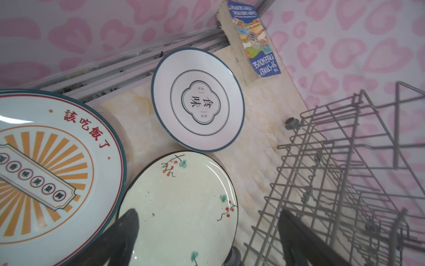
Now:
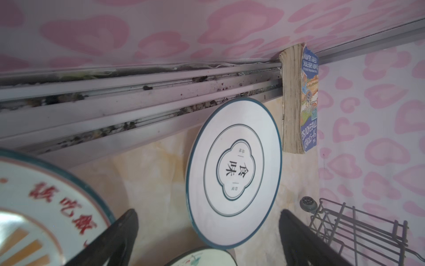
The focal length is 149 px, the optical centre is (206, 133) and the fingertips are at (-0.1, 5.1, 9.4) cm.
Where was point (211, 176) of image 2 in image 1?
[178, 108]
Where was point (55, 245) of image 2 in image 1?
[84, 148]
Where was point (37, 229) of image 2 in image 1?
[73, 139]
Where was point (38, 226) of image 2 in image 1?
[73, 137]
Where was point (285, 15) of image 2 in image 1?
out of view
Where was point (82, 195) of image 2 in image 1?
[90, 115]
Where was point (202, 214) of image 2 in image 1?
[179, 132]
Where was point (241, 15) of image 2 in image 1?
out of view
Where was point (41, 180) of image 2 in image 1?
[67, 108]
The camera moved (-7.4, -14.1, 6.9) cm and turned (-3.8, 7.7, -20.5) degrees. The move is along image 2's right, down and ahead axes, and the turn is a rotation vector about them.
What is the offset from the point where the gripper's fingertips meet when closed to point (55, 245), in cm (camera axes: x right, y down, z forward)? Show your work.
Same point in image 1: (84, 148)
Lens distortion: small
With the camera's turn undone = (84, 148) rotated by (3.8, -7.7, 20.5) degrees = (50, 86)
Disparity in y = 86 - 245 = -159 px
Pixels from centre = 86 - 133 = -47 px
Depth = (focal length * move down - pixels from centre * move ahead) / disparity = (149 * (-14.1) - (-47) * 6.9) / (-159) = (-2100.9 - (-324.3)) / (-159) = -1776.6 / (-159) = 11.2 cm
Right of the camera ~ -11.4 cm
Down from the camera ~ 8.0 cm
Offset = (right, down, depth) - fingertips = (-11.4, 8.0, 11.2) - (-0.1, 5.1, 9.4) = (-11.3, 2.9, 1.8) cm
Between the fingers? no
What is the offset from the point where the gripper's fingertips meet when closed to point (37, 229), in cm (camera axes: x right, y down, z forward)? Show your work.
Same point in image 1: (73, 139)
Lens distortion: small
With the camera's turn undone = (73, 139) rotated by (3.8, -7.7, 20.5) degrees = (40, 71)
Disparity in y = 71 - 229 = -158 px
Pixels from centre = 71 - 133 = -62 px
Depth = (focal length * move down - pixels from centre * move ahead) / disparity = (149 * (-14.1) - (-62) * 6.9) / (-158) = (-2100.9 - (-427.8)) / (-158) = -1673.1 / (-158) = 10.6 cm
Right of the camera ~ -12.1 cm
Down from the camera ~ 6.5 cm
Offset = (right, down, depth) - fingertips = (-12.1, 6.5, 10.6) - (-0.1, 5.1, 9.4) = (-12.0, 1.4, 1.2) cm
Between the fingers? no
